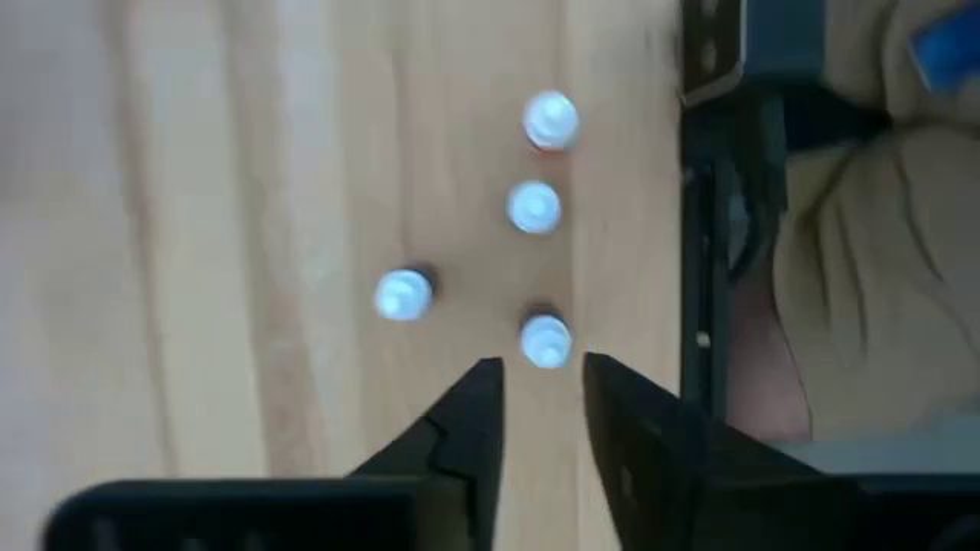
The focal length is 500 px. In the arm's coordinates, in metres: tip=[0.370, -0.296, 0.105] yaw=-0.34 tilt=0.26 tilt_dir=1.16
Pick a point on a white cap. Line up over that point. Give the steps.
White cap: at (545, 337)
Going straight down, the gripper lands at: (514, 306)
Gap right in the image ≈ 0.009 m
Gap up in the image ≈ -0.005 m
Image right, in the arm's axes = (cos(yaw), sin(yaw)) = (cos(-0.34), sin(-0.34)) = (0.943, -0.333)
Image up, in the arm's axes = (-sin(yaw), cos(yaw)) = (0.333, 0.943)
Move = gap right · image right + gap up · image up = 0.009 · (0.943, -0.333) + (-0.005) · (0.333, 0.943) = (0.007, -0.008) m
Target = tip + move = (0.370, -0.296) + (0.007, -0.008) = (0.377, -0.304) m
Length of the move = √(0.007² + (-0.008)²) = 0.011 m
Already lined up (within 0.02 m)? 0.011 < 0.02, so yes
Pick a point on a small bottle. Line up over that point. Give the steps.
Small bottle: at (548, 112)
Going straight down, the gripper lands at: (514, 306)
Gap right in the image ≈ 0.009 m
Gap up in the image ≈ 0.069 m
Image right, in the arm's axes = (cos(yaw), sin(yaw)) = (cos(-0.34), sin(-0.34)) = (0.943, -0.333)
Image up, in the arm's axes = (-sin(yaw), cos(yaw)) = (0.333, 0.943)
Move = gap right · image right + gap up · image up = 0.009 · (0.943, -0.333) + 0.069 · (0.333, 0.943) = (0.031, 0.062) m
Target = tip + move = (0.370, -0.296) + (0.031, 0.062) = (0.401, -0.234) m
Length of the move = √(0.031² + 0.062²) = 0.069 m
Already lined up (within 0.02 m)? 0.069 ≥ 0.02, so no
